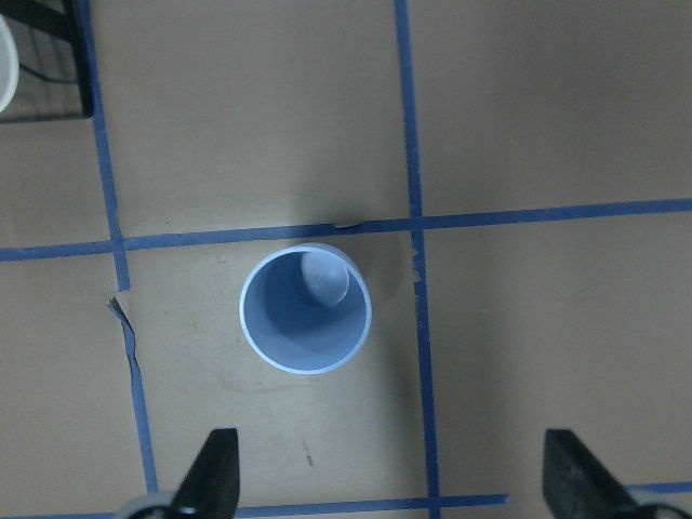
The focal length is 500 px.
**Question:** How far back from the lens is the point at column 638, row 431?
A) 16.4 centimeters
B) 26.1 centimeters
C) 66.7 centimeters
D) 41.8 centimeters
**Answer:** D

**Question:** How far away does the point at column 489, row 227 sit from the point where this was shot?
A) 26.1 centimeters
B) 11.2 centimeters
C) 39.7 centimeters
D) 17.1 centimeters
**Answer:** C

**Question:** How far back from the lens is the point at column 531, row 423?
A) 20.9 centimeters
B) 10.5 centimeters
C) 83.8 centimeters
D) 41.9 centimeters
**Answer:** D

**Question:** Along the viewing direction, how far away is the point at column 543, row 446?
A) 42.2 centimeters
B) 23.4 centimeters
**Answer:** A

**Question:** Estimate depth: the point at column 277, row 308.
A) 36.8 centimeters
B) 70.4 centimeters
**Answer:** A

